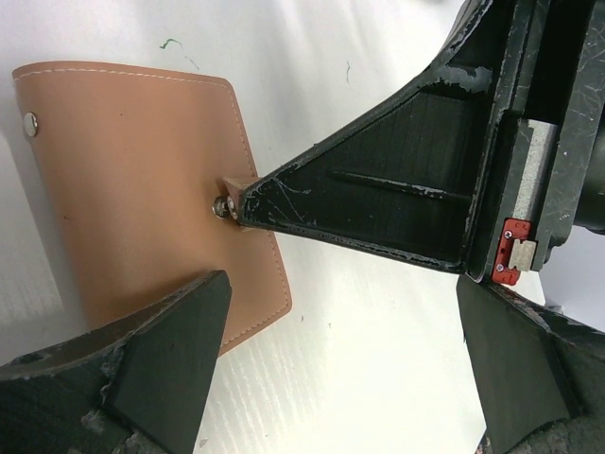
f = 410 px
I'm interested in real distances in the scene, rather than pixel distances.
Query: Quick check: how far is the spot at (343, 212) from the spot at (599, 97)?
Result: 0.082 m
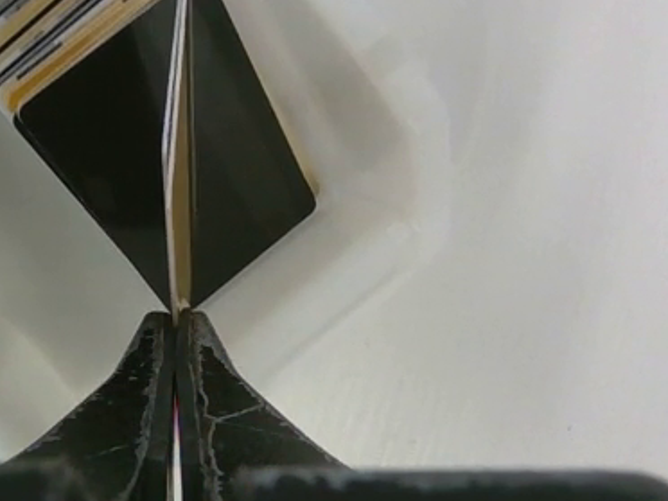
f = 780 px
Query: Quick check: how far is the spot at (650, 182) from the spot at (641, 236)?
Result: 0.017 m
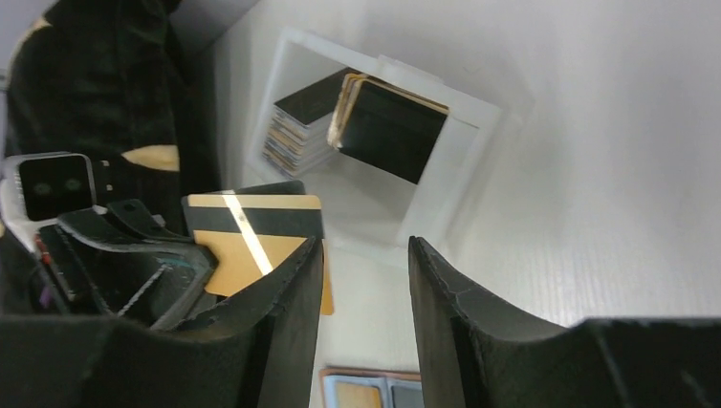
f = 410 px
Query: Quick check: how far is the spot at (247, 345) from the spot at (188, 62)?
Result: 0.659 m
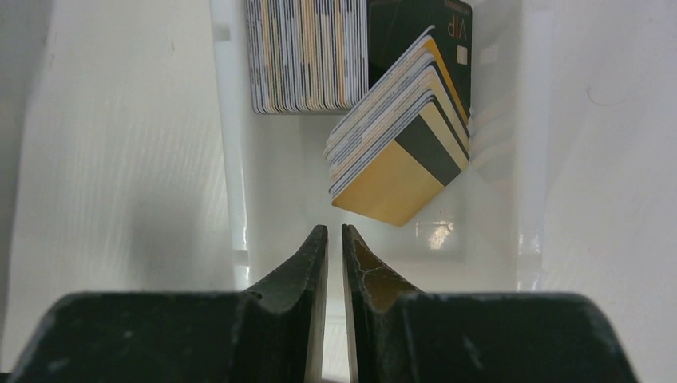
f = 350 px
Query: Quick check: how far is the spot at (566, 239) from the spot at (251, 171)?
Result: 0.178 m
